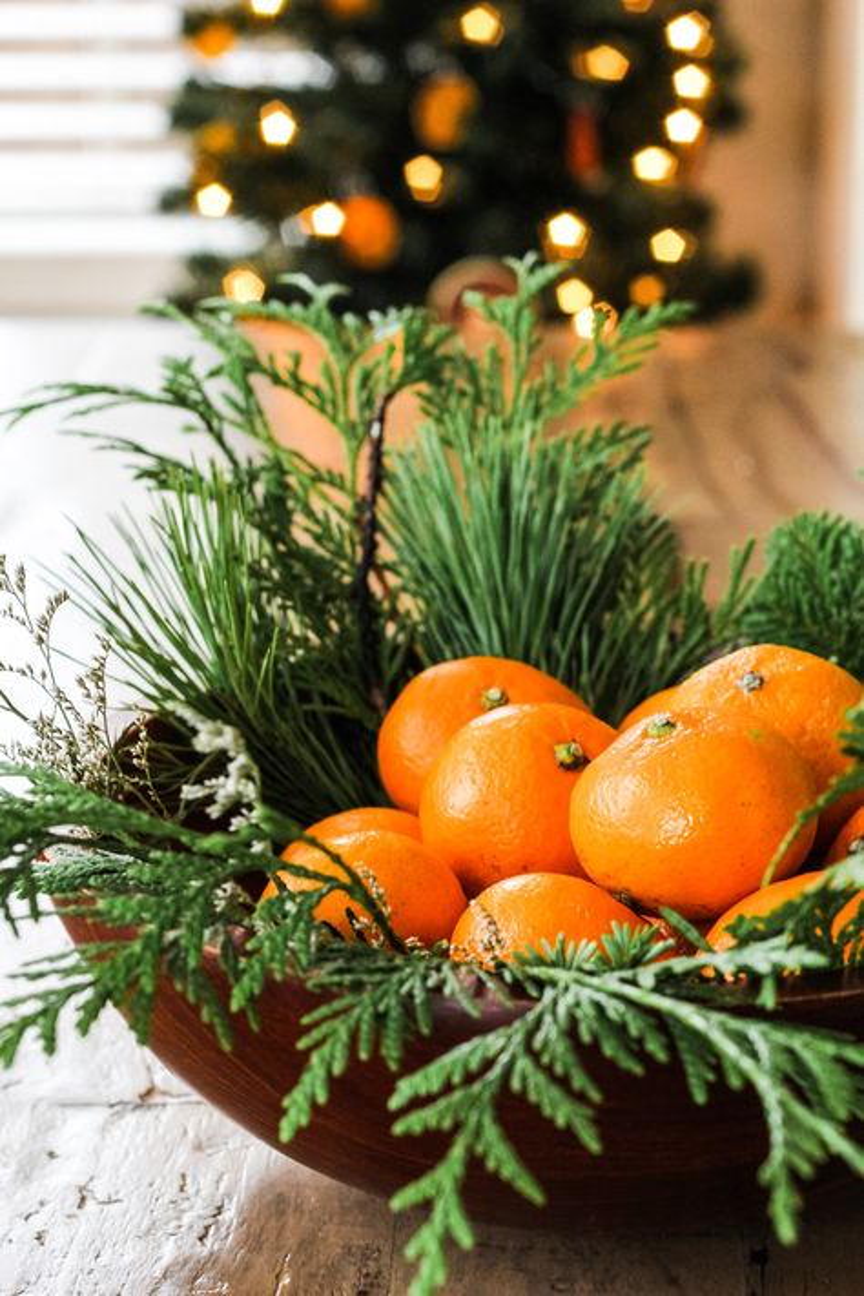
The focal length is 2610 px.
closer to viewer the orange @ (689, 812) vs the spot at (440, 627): the orange @ (689, 812)
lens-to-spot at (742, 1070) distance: 579 mm
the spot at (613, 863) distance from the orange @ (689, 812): 26 mm
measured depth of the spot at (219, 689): 820 mm
